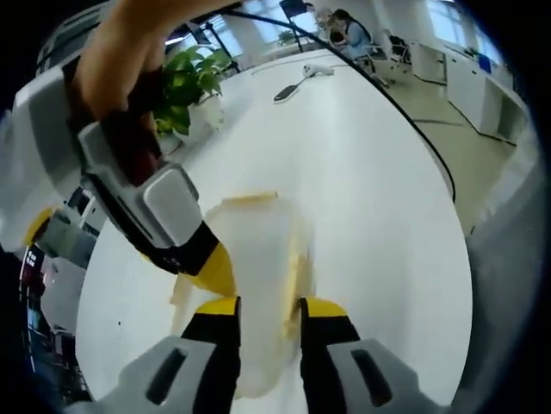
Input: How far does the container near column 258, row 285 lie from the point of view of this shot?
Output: Approx. 20.1 centimeters
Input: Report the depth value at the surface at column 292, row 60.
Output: Approx. 88.9 centimeters
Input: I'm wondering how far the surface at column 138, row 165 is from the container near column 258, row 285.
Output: Approx. 18.1 centimeters
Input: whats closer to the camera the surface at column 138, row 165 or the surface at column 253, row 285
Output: The surface at column 138, row 165
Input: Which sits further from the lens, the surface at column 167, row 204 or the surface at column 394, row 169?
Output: The surface at column 394, row 169
